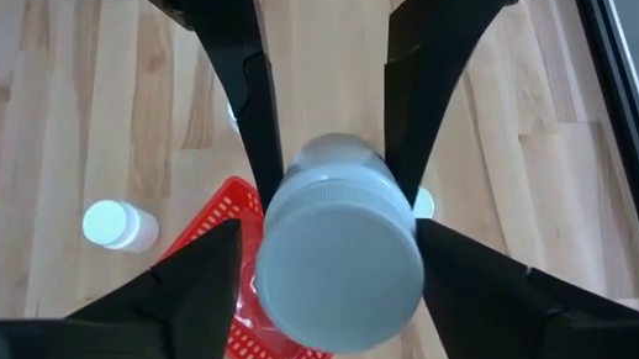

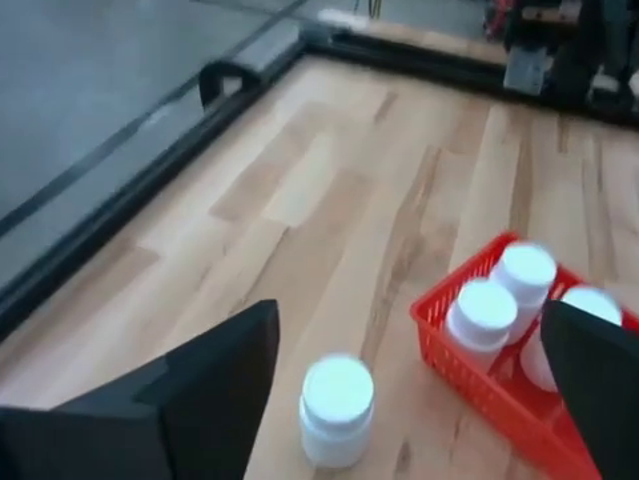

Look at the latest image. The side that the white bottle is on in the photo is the right.
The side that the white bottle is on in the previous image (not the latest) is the left.
